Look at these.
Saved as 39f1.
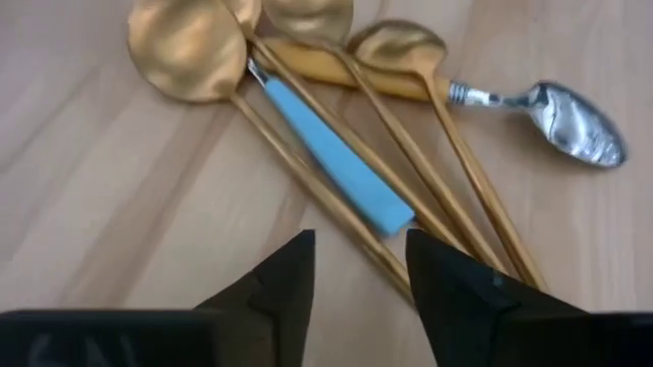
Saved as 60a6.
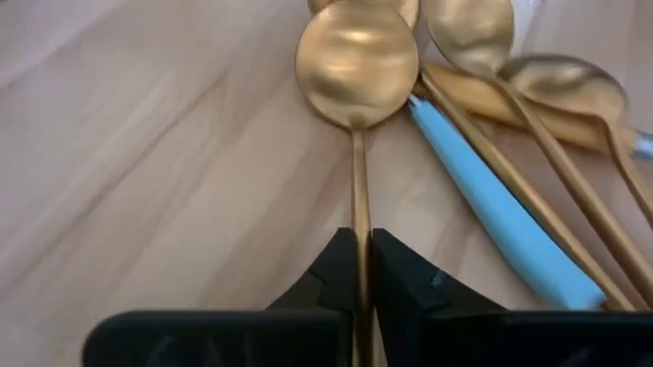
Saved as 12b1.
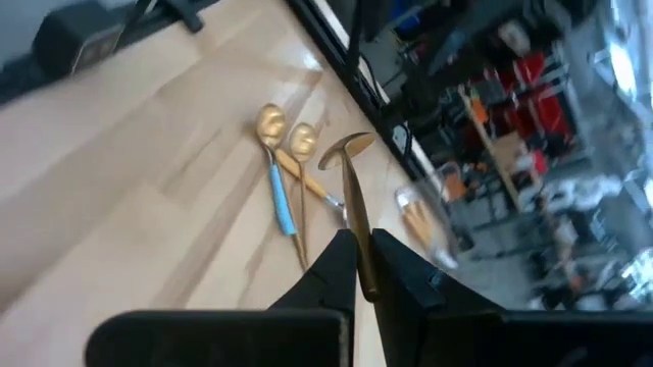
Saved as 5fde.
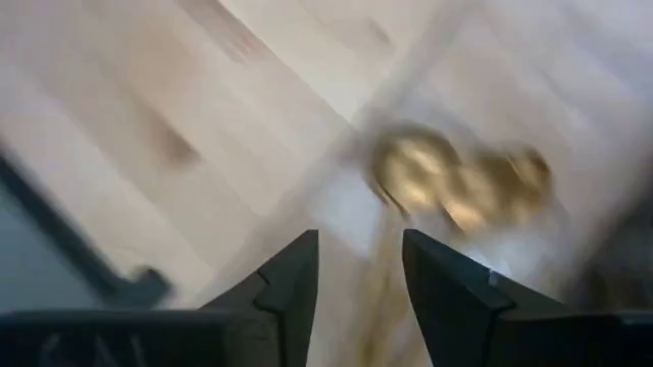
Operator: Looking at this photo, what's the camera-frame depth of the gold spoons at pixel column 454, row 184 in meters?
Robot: 0.235 m
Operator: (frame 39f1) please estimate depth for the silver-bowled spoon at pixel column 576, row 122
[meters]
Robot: 0.152 m
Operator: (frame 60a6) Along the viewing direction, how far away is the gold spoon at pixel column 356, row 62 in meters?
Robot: 0.123 m
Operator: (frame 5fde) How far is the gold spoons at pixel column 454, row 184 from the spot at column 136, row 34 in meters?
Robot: 0.263 m
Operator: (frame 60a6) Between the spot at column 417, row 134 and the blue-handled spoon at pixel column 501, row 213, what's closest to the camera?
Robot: the blue-handled spoon at pixel column 501, row 213
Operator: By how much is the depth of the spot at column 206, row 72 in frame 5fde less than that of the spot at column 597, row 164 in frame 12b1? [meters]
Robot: 3.446 m
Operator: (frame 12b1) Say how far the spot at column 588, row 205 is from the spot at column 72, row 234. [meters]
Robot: 4.590 m
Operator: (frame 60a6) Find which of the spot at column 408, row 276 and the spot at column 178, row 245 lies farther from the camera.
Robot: the spot at column 178, row 245
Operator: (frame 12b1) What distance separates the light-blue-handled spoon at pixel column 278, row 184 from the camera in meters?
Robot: 0.396 m
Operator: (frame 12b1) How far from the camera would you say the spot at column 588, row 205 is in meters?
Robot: 3.646 m
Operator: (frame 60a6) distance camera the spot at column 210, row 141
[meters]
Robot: 0.117 m
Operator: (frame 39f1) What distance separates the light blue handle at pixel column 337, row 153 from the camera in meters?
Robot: 0.137 m
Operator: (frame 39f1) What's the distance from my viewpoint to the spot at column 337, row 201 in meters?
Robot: 0.133 m
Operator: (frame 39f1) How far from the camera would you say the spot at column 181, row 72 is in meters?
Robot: 0.142 m
